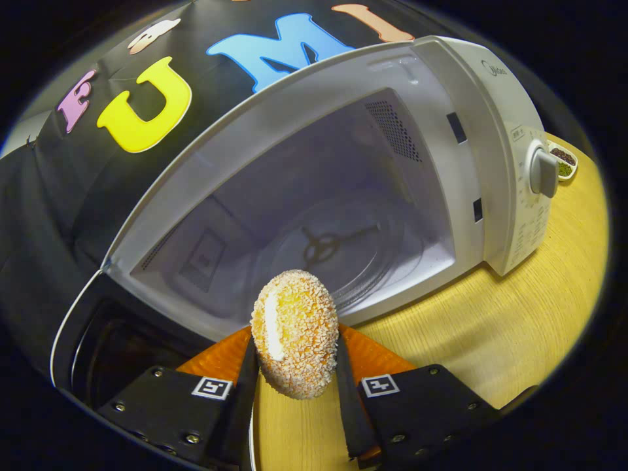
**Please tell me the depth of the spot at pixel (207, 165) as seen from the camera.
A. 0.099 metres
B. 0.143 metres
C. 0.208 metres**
A. 0.099 metres

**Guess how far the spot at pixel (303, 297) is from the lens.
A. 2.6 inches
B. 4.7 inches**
B. 4.7 inches

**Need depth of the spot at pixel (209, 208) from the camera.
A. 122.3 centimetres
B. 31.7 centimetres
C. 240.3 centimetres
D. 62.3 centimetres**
B. 31.7 centimetres

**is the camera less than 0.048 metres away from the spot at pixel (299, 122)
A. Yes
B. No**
B. No

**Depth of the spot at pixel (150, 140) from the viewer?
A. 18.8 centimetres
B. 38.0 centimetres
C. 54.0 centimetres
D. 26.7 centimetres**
B. 38.0 centimetres

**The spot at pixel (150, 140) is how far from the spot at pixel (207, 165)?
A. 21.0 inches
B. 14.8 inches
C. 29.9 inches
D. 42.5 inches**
A. 21.0 inches

